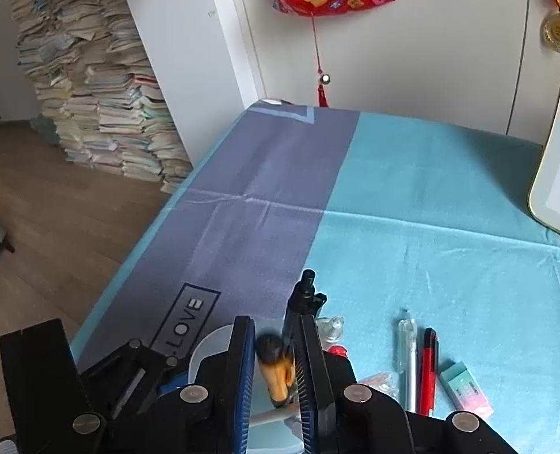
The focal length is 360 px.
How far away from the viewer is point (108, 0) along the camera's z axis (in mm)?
715

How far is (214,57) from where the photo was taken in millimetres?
659

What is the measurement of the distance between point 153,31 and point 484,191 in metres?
0.709

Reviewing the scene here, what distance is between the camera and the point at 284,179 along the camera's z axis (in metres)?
0.394

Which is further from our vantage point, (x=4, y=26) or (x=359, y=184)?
(x=4, y=26)

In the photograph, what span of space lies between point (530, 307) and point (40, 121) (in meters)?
2.197

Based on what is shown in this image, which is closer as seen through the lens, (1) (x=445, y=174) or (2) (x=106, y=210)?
(1) (x=445, y=174)

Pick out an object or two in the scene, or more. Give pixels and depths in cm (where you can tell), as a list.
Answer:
- eraser (467,388): 20.8 cm
- clear pen (407,359)
- blue-and-teal tablecloth (450,244): 30.0 cm
- orange pen (277,373): 13.1 cm

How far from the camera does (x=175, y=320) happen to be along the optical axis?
0.975 ft

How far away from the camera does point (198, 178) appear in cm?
42.0

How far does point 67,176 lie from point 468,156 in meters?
1.667

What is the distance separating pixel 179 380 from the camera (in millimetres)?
189

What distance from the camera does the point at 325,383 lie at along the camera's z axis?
0.082m

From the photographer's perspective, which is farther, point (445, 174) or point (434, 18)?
point (434, 18)

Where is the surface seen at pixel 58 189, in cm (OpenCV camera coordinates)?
(-103.0, -17.8, 141.6)

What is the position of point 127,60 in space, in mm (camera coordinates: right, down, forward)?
(-431, -479, 864)

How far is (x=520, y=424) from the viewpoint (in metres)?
0.185

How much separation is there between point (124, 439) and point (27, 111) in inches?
110.73
